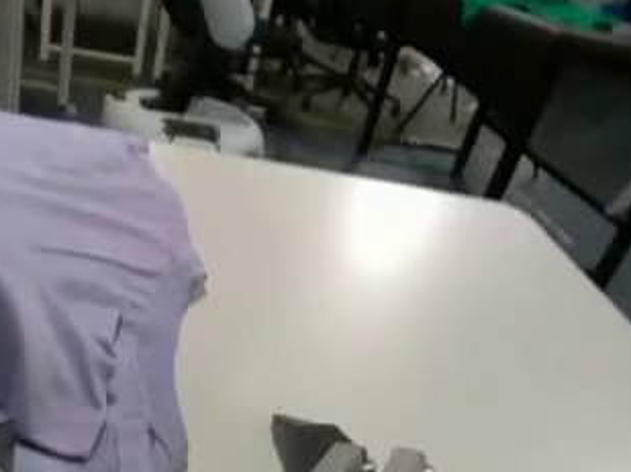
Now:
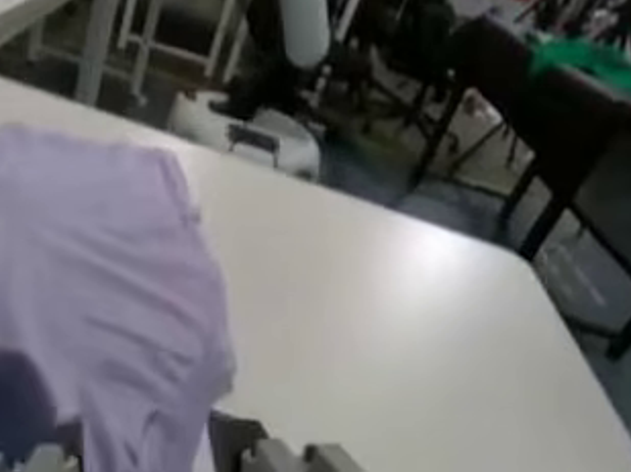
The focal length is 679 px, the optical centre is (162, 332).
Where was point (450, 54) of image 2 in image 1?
[377, 13]
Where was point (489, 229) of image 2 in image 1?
[446, 184]
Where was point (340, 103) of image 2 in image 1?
[275, 82]
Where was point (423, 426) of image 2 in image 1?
[463, 460]
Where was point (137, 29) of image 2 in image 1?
[56, 38]
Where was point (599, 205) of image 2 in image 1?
[554, 142]
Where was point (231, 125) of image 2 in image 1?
[166, 119]
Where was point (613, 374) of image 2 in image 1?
hidden
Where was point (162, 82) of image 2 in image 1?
[88, 88]
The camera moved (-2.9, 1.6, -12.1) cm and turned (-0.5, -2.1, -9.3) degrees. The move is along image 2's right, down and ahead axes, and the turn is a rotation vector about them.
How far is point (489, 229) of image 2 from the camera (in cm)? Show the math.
In image 1: (446, 184)
Lens distortion: small
Without the rotation = (446, 184) rotated by (0.5, 2.1, 9.3) degrees = (497, 226)
Shift in x = 497 - 489 = 8 px, too small to triangulate
Depth ≈ 298.7 cm
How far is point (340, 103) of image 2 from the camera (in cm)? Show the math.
In image 1: (275, 82)
Lens distortion: small
Without the rotation = (275, 82) rotated by (0.5, 2.1, 9.3) degrees = (341, 97)
Shift in y = 97 - 103 = -6 px, too small to triangulate
Depth ≈ 373.9 cm
